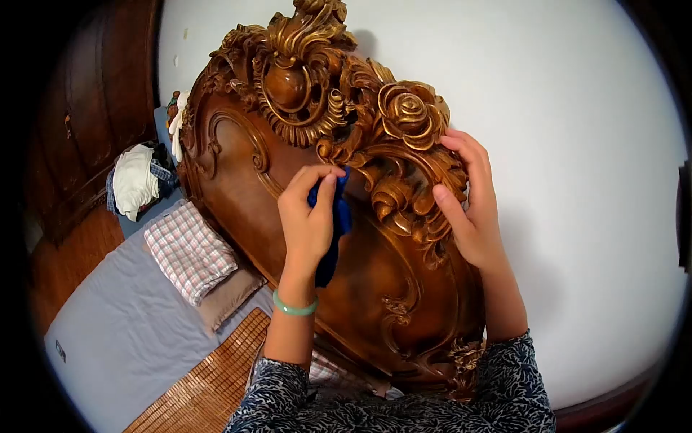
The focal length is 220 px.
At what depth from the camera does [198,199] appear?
114.1 centimetres

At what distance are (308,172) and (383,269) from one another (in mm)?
287

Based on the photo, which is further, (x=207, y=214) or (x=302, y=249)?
(x=207, y=214)

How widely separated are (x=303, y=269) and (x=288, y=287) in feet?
0.13

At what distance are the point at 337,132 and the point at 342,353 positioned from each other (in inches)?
37.16

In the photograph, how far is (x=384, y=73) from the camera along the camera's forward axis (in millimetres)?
235

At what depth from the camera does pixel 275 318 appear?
28.5cm

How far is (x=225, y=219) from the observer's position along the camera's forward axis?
38.21 inches

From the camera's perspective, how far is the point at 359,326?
705 millimetres

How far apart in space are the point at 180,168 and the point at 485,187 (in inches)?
57.37

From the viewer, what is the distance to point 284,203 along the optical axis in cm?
24.1

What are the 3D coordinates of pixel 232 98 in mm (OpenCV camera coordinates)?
(-329, -315, 460)

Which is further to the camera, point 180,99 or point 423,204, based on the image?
point 180,99

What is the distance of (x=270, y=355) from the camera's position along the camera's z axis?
29.5 cm

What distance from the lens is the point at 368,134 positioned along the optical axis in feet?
0.84

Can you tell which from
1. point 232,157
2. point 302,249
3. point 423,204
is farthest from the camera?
point 232,157

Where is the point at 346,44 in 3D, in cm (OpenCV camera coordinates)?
(-1.3, -23.6, 23.7)

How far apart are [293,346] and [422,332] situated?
0.34 m

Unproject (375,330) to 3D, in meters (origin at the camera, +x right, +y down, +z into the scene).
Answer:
(0.064, 0.372, 0.653)

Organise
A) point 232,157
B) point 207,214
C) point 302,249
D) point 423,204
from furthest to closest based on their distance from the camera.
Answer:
point 207,214 > point 232,157 > point 423,204 > point 302,249

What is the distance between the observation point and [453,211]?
21.0 cm

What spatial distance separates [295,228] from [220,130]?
57.3 cm

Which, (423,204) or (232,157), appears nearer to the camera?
(423,204)
